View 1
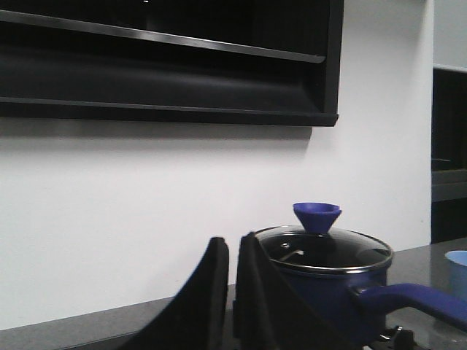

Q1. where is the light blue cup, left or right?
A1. Right.

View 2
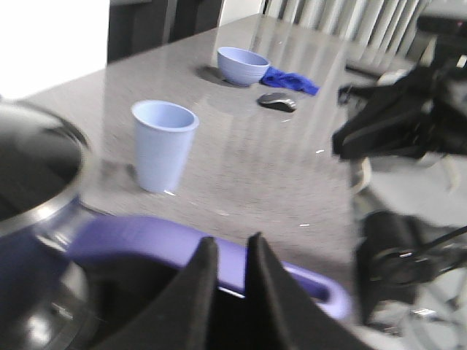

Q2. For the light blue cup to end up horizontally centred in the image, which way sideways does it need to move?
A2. Right.

